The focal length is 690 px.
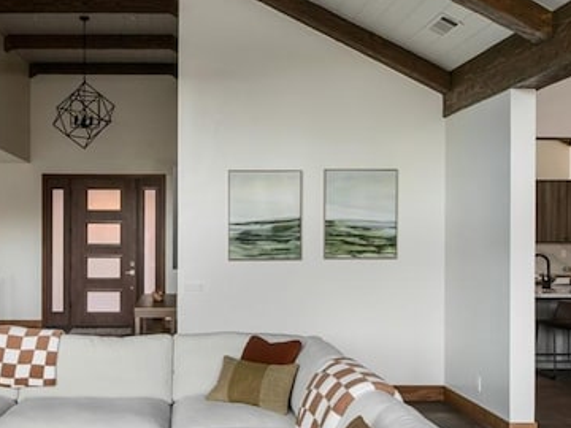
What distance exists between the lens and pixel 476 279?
5.60m

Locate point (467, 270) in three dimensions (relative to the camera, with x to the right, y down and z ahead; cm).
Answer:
(147, 46, 579)

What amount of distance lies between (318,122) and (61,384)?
128 inches

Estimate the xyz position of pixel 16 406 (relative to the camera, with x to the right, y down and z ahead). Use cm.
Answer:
(-149, 107, 374)

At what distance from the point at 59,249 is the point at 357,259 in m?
5.21

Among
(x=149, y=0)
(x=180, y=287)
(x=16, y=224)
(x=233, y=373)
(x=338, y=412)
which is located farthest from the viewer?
(x=16, y=224)

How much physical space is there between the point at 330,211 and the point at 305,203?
0.24 m

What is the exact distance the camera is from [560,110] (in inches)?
293

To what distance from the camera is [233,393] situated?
152 inches

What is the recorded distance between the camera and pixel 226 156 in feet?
19.7

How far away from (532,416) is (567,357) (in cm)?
262

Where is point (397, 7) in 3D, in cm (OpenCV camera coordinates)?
(83, -156, 529)

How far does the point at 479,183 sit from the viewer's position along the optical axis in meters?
5.57

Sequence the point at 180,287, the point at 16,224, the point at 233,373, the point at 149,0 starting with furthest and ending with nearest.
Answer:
1. the point at 16,224
2. the point at 149,0
3. the point at 180,287
4. the point at 233,373

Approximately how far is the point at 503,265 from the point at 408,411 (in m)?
2.88

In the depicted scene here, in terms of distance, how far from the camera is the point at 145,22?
26.0ft

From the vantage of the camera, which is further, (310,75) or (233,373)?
(310,75)

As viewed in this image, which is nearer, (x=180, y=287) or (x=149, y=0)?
(x=180, y=287)

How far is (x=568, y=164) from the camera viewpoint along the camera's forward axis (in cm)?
1032

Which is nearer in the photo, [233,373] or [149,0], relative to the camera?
[233,373]

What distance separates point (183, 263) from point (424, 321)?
7.17ft

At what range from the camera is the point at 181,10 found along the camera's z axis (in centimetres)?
596

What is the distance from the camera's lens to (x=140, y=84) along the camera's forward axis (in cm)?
977
